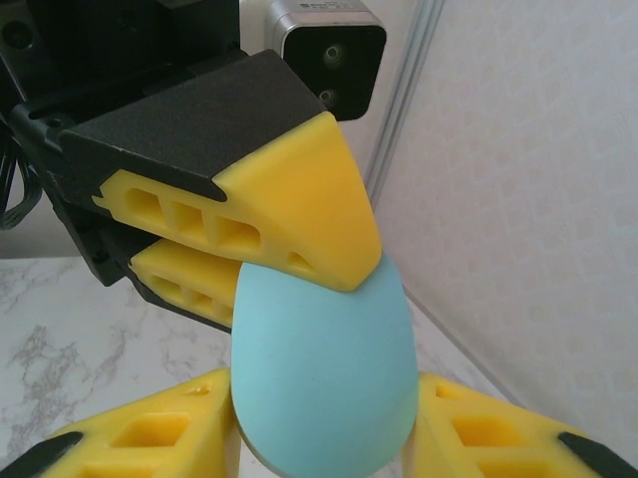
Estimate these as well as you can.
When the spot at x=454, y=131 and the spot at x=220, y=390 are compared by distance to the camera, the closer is the spot at x=220, y=390.
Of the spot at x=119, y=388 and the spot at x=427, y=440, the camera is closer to the spot at x=427, y=440.
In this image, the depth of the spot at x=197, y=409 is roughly 71 mm.
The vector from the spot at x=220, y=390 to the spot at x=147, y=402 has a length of 14 mm.
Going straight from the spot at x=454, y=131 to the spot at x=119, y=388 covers 640 mm.
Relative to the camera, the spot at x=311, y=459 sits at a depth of 76 mm.
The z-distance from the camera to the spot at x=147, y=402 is 74 mm.
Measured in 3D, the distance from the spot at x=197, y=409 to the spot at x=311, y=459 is 24 mm.
